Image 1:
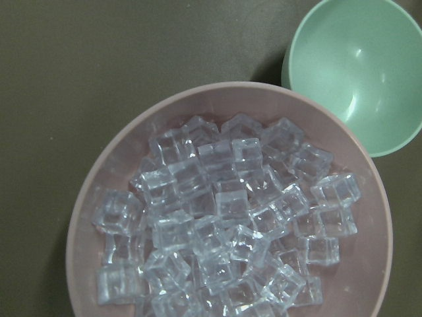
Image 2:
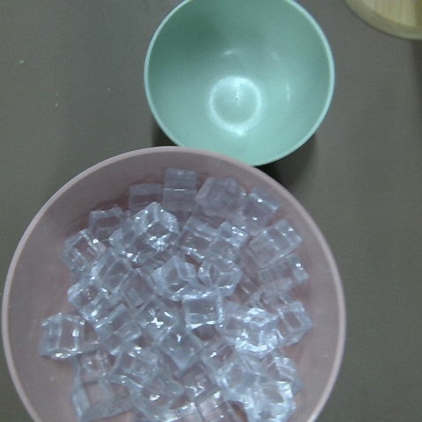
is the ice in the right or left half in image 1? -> left
